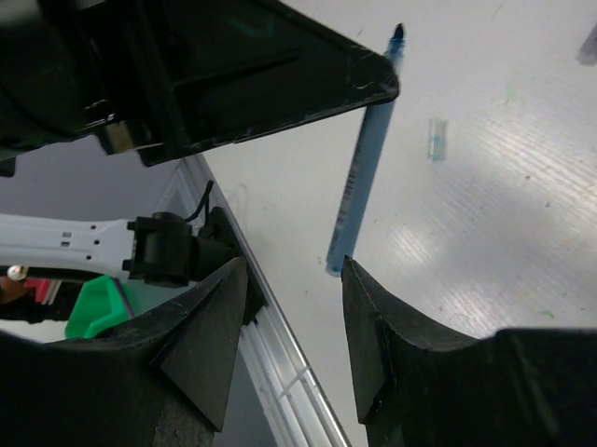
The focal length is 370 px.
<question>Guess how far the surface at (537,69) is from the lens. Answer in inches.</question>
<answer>Around 11.5 in.</answer>
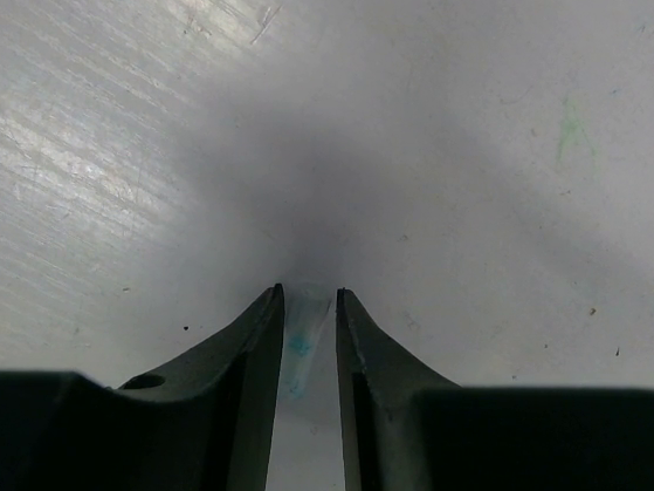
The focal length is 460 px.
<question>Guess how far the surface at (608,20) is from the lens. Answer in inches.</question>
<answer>Around 5.7 in.</answer>
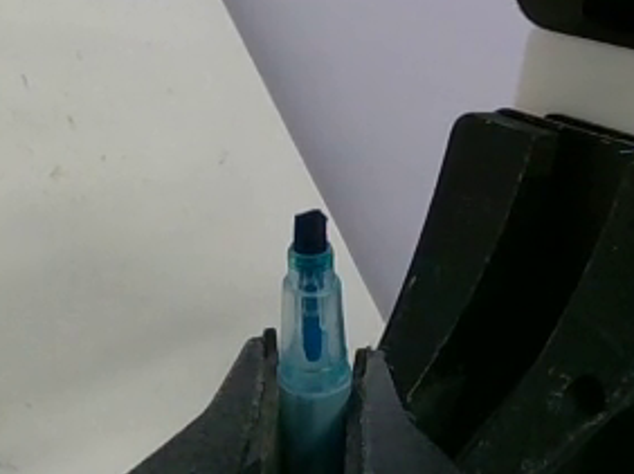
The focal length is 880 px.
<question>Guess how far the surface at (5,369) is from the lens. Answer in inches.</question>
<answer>Around 17.2 in.</answer>
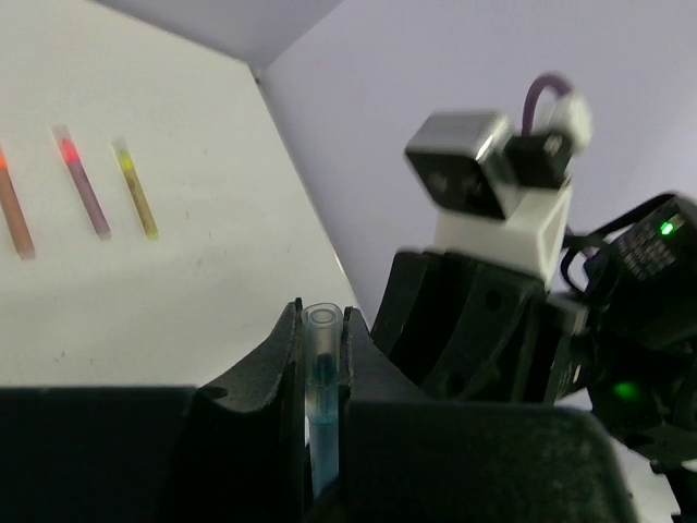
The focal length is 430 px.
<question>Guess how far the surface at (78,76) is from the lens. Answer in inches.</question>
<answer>Around 18.2 in.</answer>
